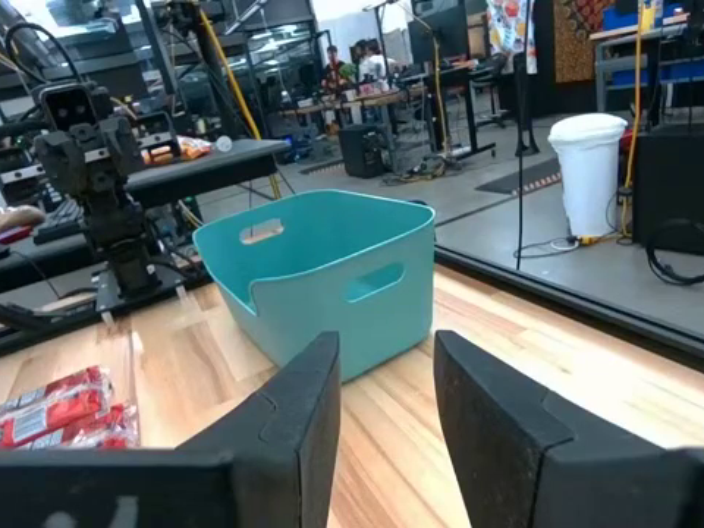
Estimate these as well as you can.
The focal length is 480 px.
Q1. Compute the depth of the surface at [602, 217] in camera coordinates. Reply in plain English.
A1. The camera is separated from the surface at [602, 217] by 255.6 centimetres.

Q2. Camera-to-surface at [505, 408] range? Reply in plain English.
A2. In this image, the depth of the surface at [505, 408] is roughly 6.9 centimetres.

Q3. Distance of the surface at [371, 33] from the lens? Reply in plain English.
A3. Relative to the camera, the surface at [371, 33] sits at a depth of 475.4 centimetres.

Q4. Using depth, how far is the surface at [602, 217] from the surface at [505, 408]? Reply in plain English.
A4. The Euclidean distance from the surface at [602, 217] to the surface at [505, 408] measures 283.1 centimetres.

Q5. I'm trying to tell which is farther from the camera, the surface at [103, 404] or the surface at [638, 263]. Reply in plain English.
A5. Of the surface at [103, 404] and the surface at [638, 263], the one sitting further away is the surface at [638, 263].

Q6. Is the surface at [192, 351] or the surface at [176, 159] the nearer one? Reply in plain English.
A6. Of the two, the surface at [192, 351] and the surface at [176, 159], the one nearest the camera is the surface at [192, 351].

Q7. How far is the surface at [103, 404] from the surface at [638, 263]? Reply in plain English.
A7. The distance from the surface at [103, 404] to the surface at [638, 263] is 240.8 centimetres.

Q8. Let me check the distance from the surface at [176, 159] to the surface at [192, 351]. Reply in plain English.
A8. Measured in 3D, the distance from the surface at [176, 159] to the surface at [192, 351] is 72.4 centimetres.

